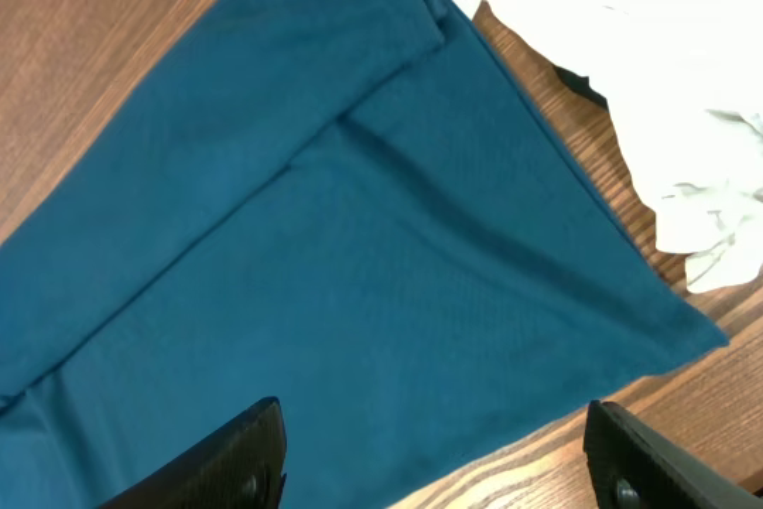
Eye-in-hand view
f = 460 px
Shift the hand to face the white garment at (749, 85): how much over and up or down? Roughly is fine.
149 mm right / 53 mm up.
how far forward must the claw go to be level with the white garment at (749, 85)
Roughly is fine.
168 mm.
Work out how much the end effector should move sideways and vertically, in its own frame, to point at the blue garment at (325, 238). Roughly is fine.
84 mm left / 50 mm down.
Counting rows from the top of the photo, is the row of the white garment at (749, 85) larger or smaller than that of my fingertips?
Smaller.
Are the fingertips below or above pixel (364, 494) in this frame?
Above.
